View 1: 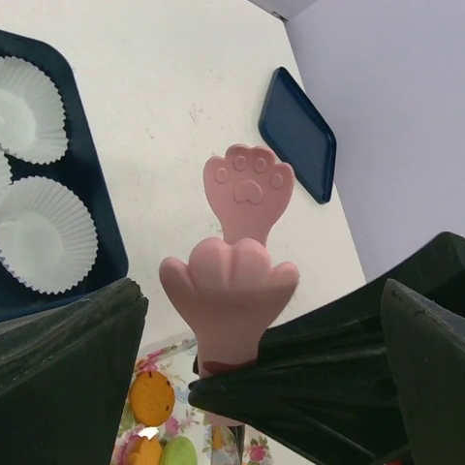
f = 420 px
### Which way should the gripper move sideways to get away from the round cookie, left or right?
right

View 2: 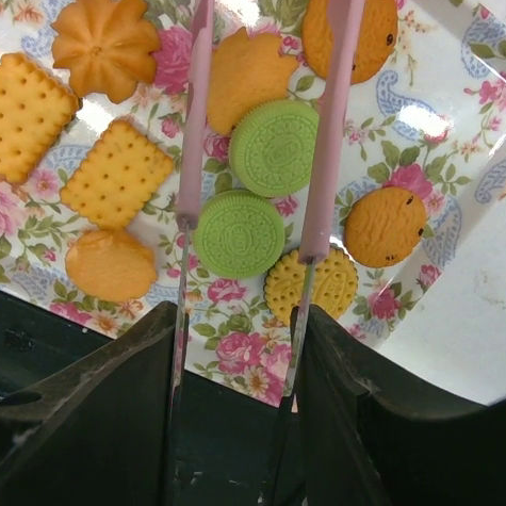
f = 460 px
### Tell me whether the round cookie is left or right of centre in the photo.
right

